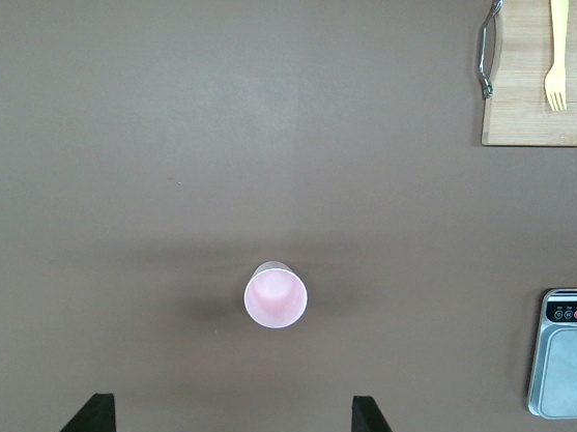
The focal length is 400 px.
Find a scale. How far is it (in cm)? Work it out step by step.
Position in the image: (558, 396)
Opposite edges: (558, 289), (558, 419)
Span in the image = 419 - 289 = 130 px
Physical span ≈ 19.8 cm
Depth = focal length × physical span / span in the image = 400 × 19.8 / 130 = 60.9 cm
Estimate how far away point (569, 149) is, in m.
0.55
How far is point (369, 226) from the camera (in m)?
0.56
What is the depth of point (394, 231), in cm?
56.2
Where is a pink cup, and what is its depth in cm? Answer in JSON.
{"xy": [275, 294], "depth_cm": 56.4}
